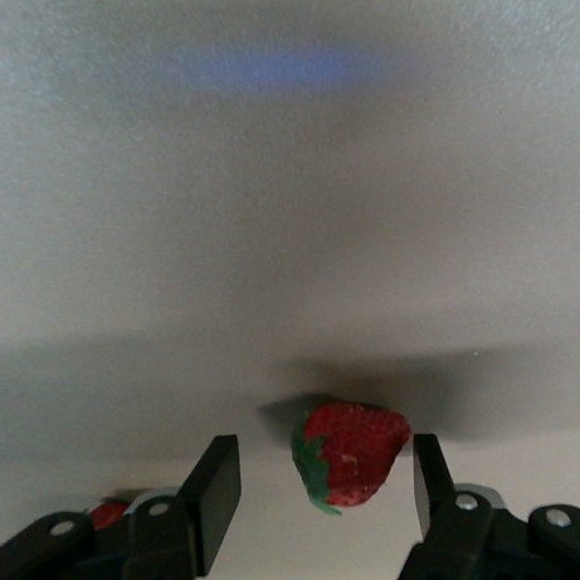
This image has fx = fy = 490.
**need width of the red strawberry at (349, 452)
Measure in mm. Just the number.**
32

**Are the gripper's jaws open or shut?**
Open

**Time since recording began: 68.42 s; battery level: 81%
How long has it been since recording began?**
It has been 68.42 s since recording began.

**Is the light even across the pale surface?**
No, the surface has brighter areas and soft, dark shadows.

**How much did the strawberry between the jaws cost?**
Can't tell from the photo

